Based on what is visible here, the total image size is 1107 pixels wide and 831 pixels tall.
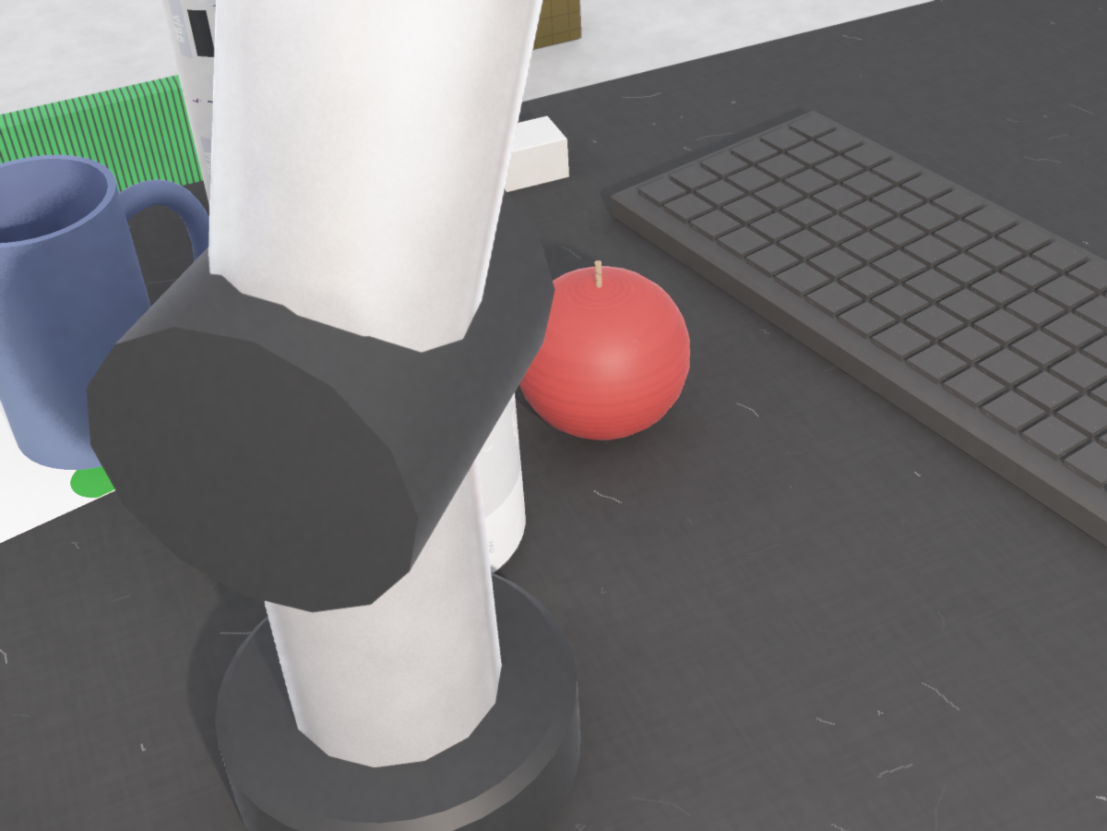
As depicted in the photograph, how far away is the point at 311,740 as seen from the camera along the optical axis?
408mm

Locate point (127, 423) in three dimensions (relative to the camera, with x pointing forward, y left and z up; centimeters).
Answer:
(31.9, 9.5, -0.2)

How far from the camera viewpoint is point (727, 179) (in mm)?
674

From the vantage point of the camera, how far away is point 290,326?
296mm

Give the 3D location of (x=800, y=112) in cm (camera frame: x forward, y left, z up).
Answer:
(75.5, -13.0, 16.0)

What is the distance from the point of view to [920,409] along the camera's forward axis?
1.804 ft

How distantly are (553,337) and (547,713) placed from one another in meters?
0.159

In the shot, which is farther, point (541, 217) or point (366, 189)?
point (541, 217)

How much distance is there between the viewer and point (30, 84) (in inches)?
107.30

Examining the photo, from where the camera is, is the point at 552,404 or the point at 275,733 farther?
the point at 552,404

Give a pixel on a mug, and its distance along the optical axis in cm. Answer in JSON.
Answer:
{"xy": [69, 292], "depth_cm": 51.2}

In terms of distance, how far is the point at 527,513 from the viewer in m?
0.527

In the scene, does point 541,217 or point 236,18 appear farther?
point 541,217

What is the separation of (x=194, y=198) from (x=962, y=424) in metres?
0.310

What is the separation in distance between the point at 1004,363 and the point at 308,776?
1.027 ft

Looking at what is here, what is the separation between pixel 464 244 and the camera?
30.0cm

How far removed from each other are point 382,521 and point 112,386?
0.218 feet

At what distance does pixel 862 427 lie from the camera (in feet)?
1.822
